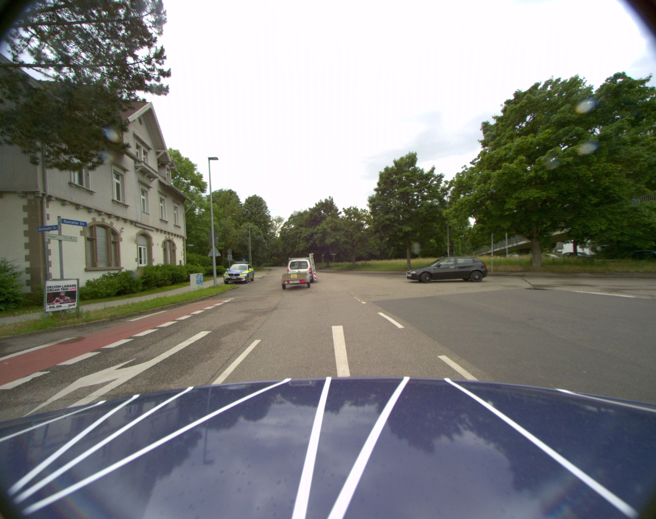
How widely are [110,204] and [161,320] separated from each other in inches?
462

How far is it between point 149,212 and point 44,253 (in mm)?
9400

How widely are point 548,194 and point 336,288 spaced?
46.1 ft

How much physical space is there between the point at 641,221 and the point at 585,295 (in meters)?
11.6

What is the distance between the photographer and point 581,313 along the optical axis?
5900mm

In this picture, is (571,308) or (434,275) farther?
(434,275)

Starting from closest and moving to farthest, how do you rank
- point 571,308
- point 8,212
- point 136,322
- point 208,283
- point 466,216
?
1. point 571,308
2. point 136,322
3. point 8,212
4. point 466,216
5. point 208,283

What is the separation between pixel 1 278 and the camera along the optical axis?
8.15 meters

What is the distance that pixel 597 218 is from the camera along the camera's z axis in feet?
49.3

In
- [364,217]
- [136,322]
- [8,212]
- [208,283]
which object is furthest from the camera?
[364,217]

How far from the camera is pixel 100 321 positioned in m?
7.09

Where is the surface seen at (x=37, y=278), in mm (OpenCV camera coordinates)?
(-12285, 686, 9704)

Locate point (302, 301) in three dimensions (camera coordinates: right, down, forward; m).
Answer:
(-1.12, 1.63, 9.64)

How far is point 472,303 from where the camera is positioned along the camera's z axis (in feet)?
24.8

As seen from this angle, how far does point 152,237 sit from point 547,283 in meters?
26.9

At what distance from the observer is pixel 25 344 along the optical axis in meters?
5.54

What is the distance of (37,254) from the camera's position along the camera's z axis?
9714 millimetres

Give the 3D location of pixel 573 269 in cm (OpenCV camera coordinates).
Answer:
(1789, 55, 1687)

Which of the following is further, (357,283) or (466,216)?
(466,216)

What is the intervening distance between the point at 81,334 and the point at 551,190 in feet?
73.6

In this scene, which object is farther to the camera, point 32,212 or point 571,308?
point 32,212

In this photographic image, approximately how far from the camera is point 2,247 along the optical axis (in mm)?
9444

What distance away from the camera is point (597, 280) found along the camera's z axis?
12875 mm
